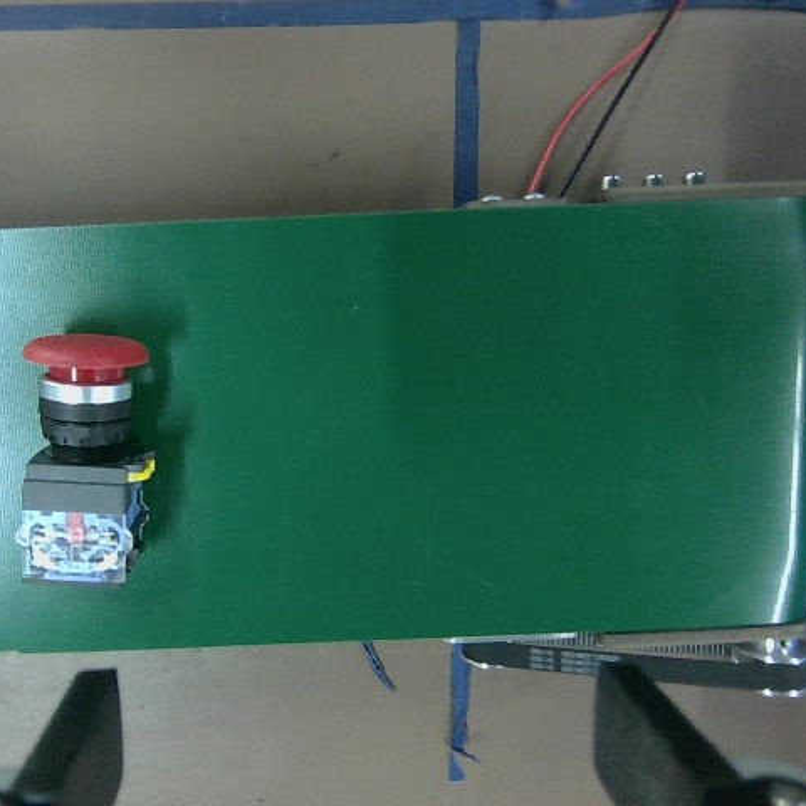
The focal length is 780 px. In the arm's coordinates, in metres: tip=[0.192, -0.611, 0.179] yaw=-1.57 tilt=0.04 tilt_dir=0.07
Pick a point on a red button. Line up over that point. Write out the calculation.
Red button: at (78, 356)
Spot straight below the gripper: (331, 542)
Error right in the picture ≈ -0.080 m
Error up in the picture ≈ 0.067 m
Picture right, in the arm's axes = (cos(yaw), sin(yaw)) = (cos(-1.57), sin(-1.57)) = (0.001, -1.000)
Picture up, in the arm's axes = (-sin(yaw), cos(yaw)) = (1.000, 0.001)
Move = error right × picture right + error up × picture up = -0.080 × (0.001, -1.000) + 0.067 × (1.000, 0.001) = (0.067, 0.080) m
New position = tip + move = (0.192, -0.611) + (0.067, 0.080) = (0.259, -0.531) m
Distance to move = √(0.067² + 0.080²) = 0.104 m
Lined up before moving (within 0.02 m)? 0.104 ≥ 0.02, so no
